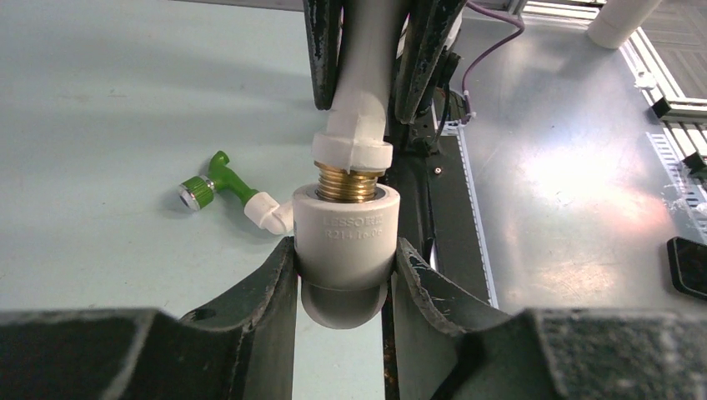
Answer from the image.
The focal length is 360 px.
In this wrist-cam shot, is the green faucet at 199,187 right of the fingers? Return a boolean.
False
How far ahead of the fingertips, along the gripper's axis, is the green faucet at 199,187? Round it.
Approx. 21 centimeters
